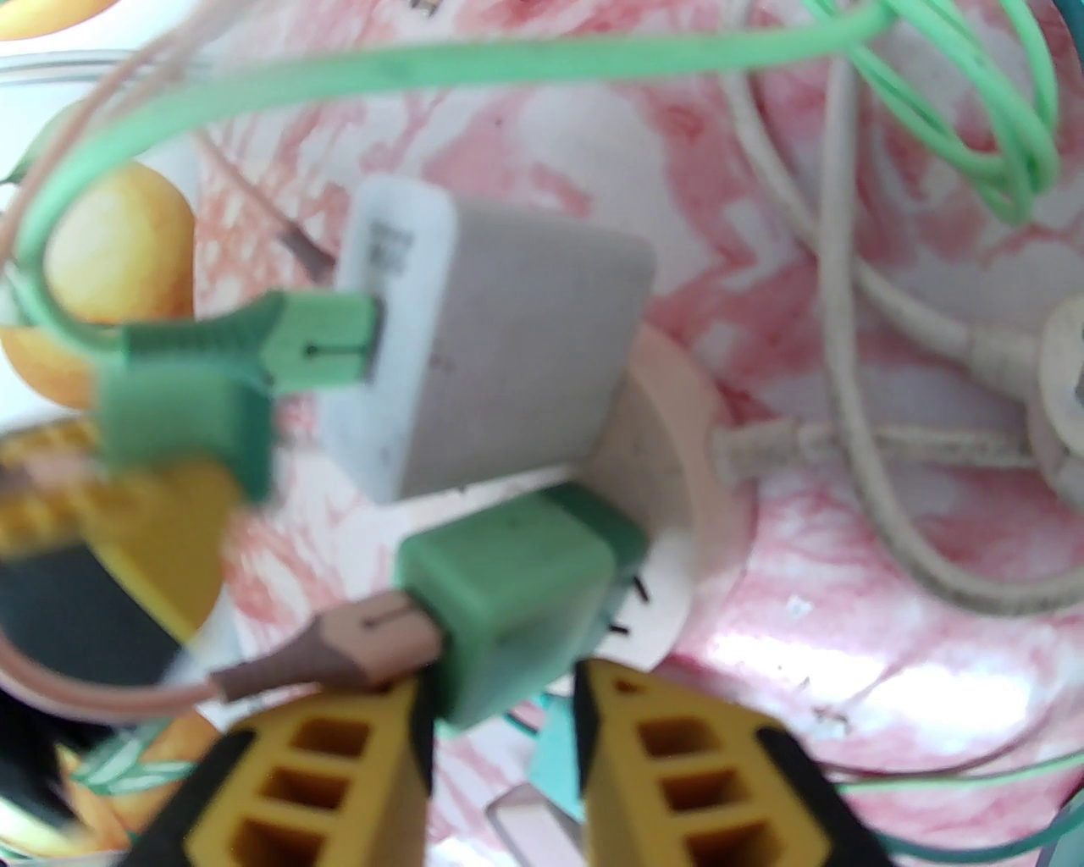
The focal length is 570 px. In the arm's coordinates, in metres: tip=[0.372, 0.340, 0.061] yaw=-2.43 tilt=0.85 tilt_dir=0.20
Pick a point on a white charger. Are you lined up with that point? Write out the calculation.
White charger: at (513, 312)
Going straight down, the gripper lands at: (523, 691)
Error right in the image ≈ 0.001 m
Error up in the image ≈ 0.064 m
Image right, in the arm's axes = (cos(yaw), sin(yaw)) = (cos(-2.43), sin(-2.43)) = (-0.757, -0.653)
Image up, in the arm's axes = (-sin(yaw), cos(yaw)) = (0.653, -0.757)
Move = error right × image right + error up × image up = 0.001 × (-0.757, -0.653) + 0.064 × (0.653, -0.757) = (0.041, -0.049) m
Target = tip + move = (0.372, 0.340) + (0.041, -0.049) = (0.413, 0.291) m
Distance to move = √(0.041² + (-0.049)²) = 0.064 m
Lined up (within 0.02 m)? 0.064 ≥ 0.02, so no
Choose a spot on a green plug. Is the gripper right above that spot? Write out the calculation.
Green plug: at (291, 341)
Going straight down, the gripper lands at: (523, 691)
Error right in the image ≈ -0.014 m
Error up in the image ≈ 0.060 m
Image right, in the arm's axes = (cos(yaw), sin(yaw)) = (cos(-2.43), sin(-2.43)) = (-0.757, -0.653)
Image up, in the arm's axes = (-sin(yaw), cos(yaw)) = (0.653, -0.757)
Move = error right × image right + error up × image up = -0.014 × (-0.757, -0.653) + 0.060 × (0.653, -0.757) = (0.050, -0.036) m
Target = tip + move = (0.372, 0.340) + (0.050, -0.036) = (0.422, 0.304) m
Distance to move = √(0.050² + (-0.036)²) = 0.062 m
Lined up (within 0.02 m)? 0.062 ≥ 0.02, so no
